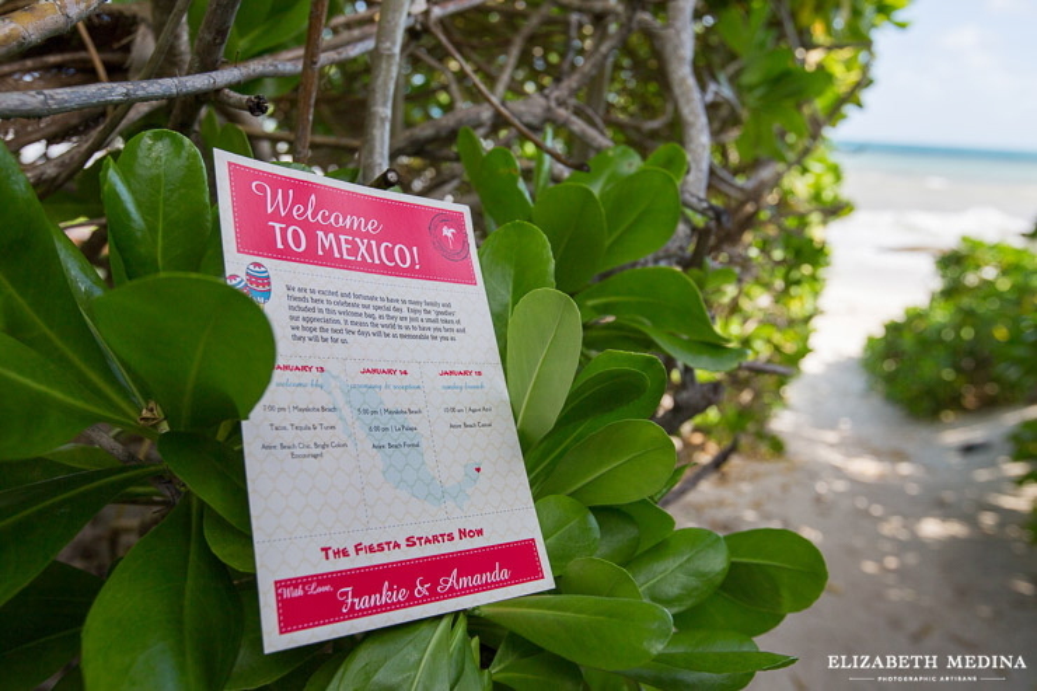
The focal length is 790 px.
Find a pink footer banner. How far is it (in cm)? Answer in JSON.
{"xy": [402, 585], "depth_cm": 29.9}
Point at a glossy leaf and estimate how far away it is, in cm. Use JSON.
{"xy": [586, 627], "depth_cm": 29.8}
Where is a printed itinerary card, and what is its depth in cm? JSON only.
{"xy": [372, 408], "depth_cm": 31.4}
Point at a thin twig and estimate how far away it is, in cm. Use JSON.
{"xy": [500, 105], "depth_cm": 48.5}
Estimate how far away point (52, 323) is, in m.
0.294
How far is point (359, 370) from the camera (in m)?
0.316
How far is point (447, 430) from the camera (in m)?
0.334
